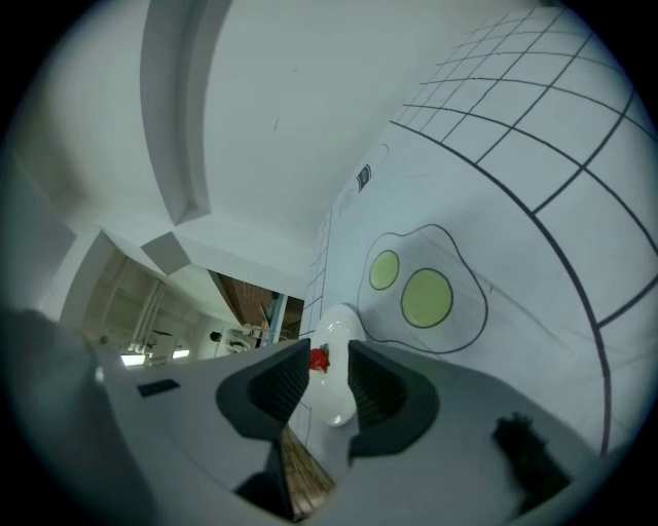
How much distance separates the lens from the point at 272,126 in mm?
387

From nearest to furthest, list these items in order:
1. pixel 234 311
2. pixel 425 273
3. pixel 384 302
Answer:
pixel 425 273 < pixel 384 302 < pixel 234 311

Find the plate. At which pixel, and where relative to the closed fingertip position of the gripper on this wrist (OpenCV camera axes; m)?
(334,402), offset (0.011, 0.115, 0.041)

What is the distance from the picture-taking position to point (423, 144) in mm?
157

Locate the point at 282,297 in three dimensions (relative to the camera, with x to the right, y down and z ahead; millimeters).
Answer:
(-408, 300, 1247)

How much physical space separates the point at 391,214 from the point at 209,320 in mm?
5881

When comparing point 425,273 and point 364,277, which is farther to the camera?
point 364,277

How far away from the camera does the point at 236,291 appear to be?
1.914 m

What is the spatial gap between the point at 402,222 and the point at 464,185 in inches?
2.87

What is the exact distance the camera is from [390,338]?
0.403ft

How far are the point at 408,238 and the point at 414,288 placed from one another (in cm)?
5.2

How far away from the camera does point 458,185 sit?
0.338ft

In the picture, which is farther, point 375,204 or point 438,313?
point 375,204

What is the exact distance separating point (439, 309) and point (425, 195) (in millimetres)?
112

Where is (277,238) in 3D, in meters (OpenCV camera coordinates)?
(-0.311, -0.132, 0.862)

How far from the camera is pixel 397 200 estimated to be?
0.180 m

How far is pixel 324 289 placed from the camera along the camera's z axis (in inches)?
12.00

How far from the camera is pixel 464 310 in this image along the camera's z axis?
0.077 metres
